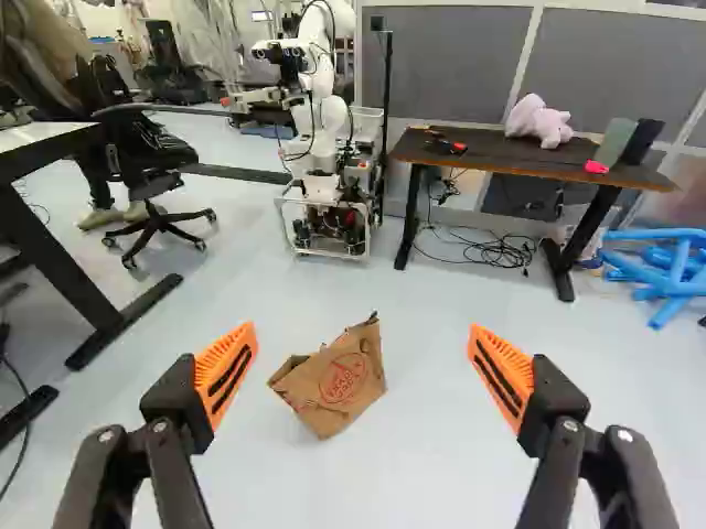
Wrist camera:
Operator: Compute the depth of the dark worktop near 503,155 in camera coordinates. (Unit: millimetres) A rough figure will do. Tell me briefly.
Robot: 1154 mm.
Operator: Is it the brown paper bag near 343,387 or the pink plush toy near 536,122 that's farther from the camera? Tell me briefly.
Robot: Looks like the pink plush toy.
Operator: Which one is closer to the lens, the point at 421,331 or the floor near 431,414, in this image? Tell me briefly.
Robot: Going with the floor near 431,414.
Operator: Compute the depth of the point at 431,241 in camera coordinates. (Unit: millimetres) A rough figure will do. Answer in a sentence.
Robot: It's about 1759 mm away.
